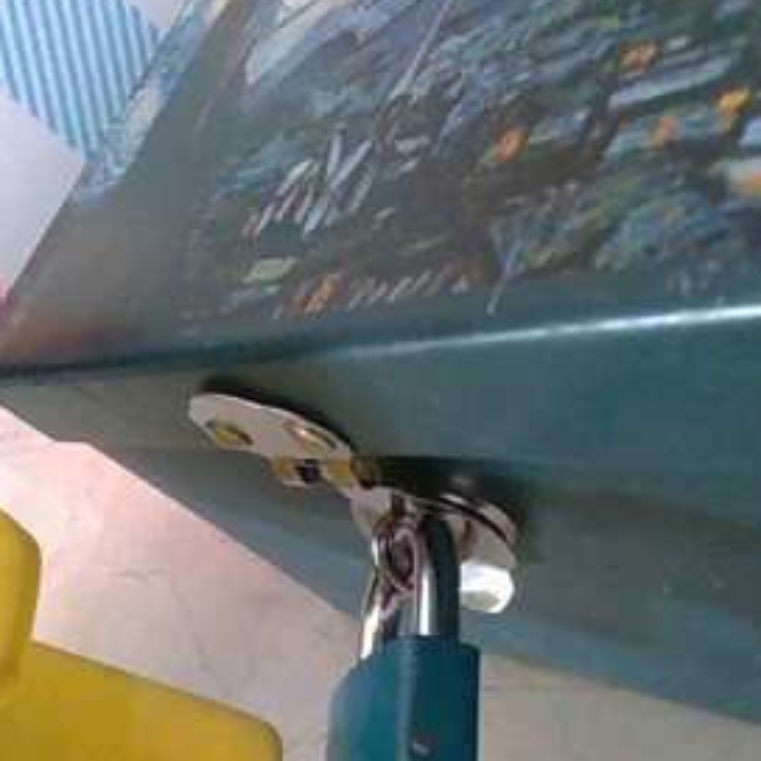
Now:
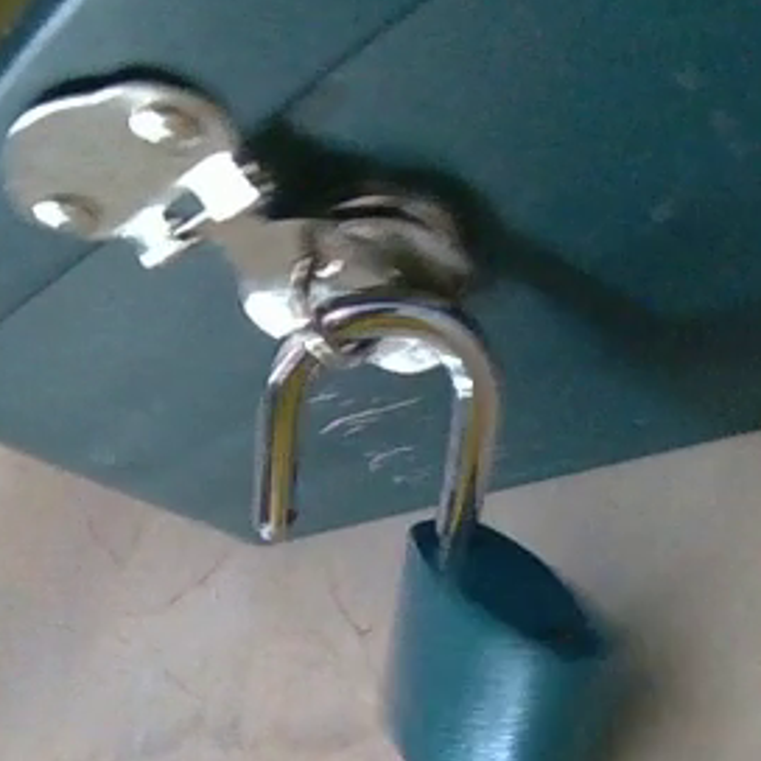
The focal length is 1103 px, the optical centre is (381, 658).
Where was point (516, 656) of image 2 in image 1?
moved
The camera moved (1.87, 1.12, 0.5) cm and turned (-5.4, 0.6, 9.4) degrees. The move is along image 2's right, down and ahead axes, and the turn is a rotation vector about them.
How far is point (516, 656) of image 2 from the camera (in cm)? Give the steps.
Same point in image 1: it moved, so can't triangulate
Depth by eye ≈ 9.4 cm
